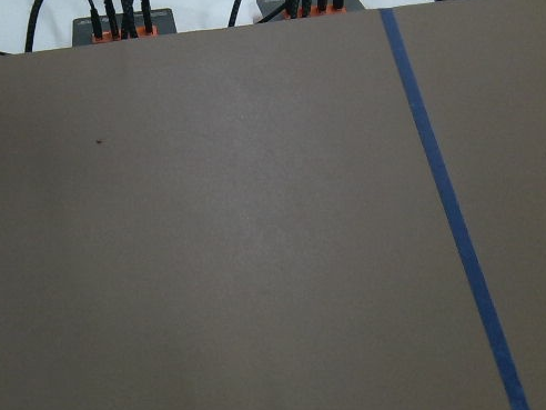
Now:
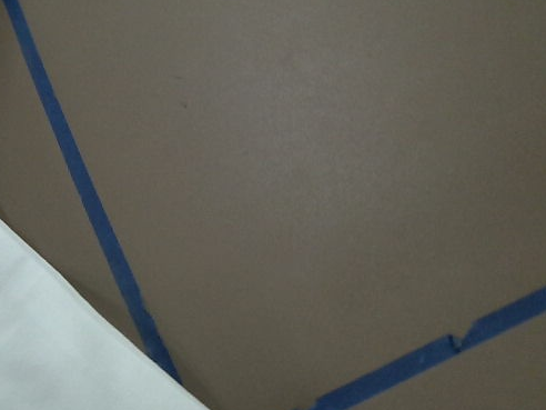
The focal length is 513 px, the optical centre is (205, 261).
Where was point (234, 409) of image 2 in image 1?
out of view
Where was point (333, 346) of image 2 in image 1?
out of view
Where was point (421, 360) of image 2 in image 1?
out of view
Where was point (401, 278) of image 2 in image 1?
out of view
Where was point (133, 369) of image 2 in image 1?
out of view
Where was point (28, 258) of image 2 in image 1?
out of view
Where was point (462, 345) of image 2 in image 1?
out of view
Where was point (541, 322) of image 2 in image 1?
out of view
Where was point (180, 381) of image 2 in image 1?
out of view
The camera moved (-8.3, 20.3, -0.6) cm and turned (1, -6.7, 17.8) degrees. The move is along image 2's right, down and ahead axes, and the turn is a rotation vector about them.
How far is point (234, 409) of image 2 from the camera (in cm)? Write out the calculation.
In image 1: out of view, so can't triangulate
Estimated depth ≈ 23.9 cm
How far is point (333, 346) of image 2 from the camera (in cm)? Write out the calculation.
In image 1: out of view, so can't triangulate
Estimated depth ≈ 23.9 cm
